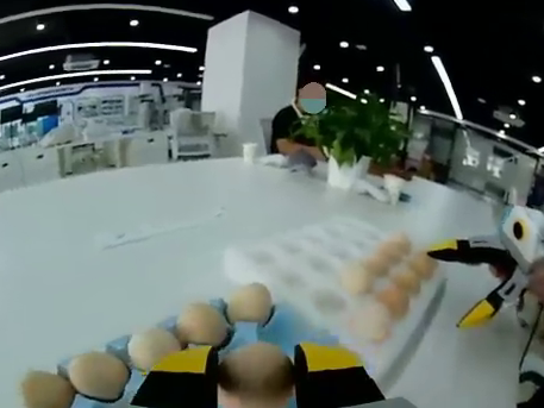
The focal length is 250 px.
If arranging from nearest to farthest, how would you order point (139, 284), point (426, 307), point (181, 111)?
point (426, 307), point (139, 284), point (181, 111)

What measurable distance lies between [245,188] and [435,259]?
52.0cm

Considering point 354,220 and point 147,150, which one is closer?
point 354,220

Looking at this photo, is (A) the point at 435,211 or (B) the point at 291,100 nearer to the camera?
(A) the point at 435,211

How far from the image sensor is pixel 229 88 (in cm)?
319.1

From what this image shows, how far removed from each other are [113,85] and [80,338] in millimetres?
7307

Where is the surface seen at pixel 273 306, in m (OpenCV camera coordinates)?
(0.002, 0.096, 0.225)

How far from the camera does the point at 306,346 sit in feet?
0.31

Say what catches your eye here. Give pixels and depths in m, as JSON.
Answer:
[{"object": "blue egg tray", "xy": [272, 324], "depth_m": 0.207}]

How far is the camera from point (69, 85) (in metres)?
4.44

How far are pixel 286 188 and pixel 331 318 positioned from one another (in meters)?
0.56

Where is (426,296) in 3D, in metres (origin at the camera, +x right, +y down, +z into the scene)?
(0.198, 0.110, 0.260)

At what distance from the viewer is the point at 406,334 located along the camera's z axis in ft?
0.66

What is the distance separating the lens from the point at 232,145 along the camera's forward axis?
329.4cm

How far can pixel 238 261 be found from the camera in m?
0.30

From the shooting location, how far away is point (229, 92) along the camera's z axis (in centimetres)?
320.4

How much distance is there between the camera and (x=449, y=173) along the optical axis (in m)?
4.79

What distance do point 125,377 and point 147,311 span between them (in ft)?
0.39
